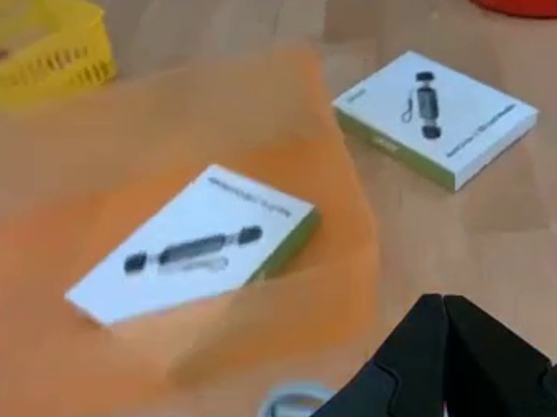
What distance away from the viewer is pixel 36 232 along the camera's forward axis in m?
0.38

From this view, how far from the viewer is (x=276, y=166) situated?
1.214 ft

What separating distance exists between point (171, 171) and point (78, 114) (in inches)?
2.64

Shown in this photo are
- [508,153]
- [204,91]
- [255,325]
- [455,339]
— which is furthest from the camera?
[204,91]

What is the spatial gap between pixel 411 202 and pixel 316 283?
0.387 ft

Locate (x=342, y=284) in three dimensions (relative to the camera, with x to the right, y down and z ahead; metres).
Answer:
(0.028, 0.033, 0.230)

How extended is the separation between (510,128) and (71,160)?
0.945 feet

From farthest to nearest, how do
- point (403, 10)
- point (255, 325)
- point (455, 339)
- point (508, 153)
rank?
1. point (403, 10)
2. point (508, 153)
3. point (255, 325)
4. point (455, 339)

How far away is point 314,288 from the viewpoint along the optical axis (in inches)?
8.94

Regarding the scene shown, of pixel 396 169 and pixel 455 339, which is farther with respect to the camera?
pixel 396 169

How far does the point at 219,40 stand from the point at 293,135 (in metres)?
0.18

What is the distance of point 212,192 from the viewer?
340mm

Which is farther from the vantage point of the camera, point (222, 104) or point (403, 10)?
point (403, 10)

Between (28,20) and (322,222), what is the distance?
1.324 ft

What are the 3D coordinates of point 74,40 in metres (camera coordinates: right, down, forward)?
(-0.156, -0.132, 0.458)

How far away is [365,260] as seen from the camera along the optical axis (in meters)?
0.22

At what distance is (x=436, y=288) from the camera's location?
271 millimetres

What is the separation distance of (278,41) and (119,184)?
0.650ft

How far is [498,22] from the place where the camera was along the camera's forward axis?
0.44 m

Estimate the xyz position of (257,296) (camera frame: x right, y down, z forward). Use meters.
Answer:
(-0.008, 0.036, 0.224)

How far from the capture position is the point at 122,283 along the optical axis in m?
0.30

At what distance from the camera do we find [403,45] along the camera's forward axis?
44.5cm

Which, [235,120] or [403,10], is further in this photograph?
[403,10]
